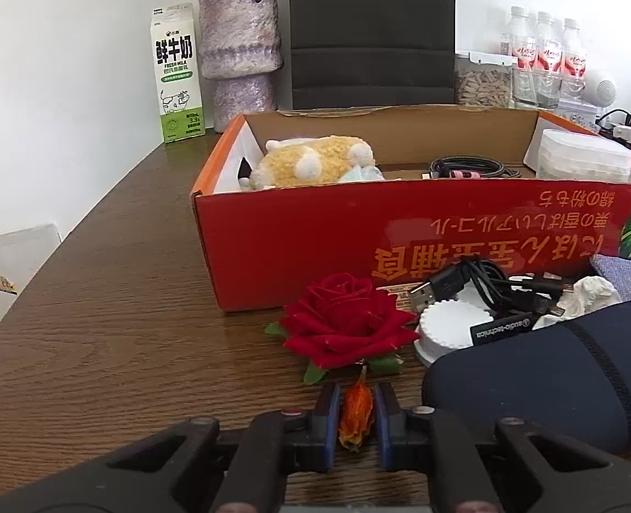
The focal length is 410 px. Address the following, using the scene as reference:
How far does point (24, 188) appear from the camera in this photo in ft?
2.48

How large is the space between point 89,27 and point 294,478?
82.3cm

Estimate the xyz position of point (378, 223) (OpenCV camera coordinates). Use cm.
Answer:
(3.1, -1.7, 20.0)

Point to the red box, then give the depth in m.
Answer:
(416, 238), 0.206 m

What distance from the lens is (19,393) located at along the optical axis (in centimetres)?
18.0

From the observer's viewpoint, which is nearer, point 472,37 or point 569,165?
point 569,165

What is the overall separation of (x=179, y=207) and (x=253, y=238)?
0.20 meters

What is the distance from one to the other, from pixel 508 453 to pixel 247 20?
0.62 metres

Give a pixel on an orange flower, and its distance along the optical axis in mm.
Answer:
[356, 408], 142 mm

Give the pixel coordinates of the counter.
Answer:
(103, 342)

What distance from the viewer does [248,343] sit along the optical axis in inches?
8.17

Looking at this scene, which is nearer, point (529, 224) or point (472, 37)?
point (529, 224)

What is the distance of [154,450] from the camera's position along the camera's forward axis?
7.9 centimetres

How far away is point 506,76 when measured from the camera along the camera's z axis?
22.80 inches

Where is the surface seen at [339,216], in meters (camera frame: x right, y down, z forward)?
(0.012, -0.019, 0.198)

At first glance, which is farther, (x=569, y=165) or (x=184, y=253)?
(x=184, y=253)

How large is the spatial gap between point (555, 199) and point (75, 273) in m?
0.34

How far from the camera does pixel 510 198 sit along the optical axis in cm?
19.6

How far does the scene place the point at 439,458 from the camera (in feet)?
0.24

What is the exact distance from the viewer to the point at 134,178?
0.48m
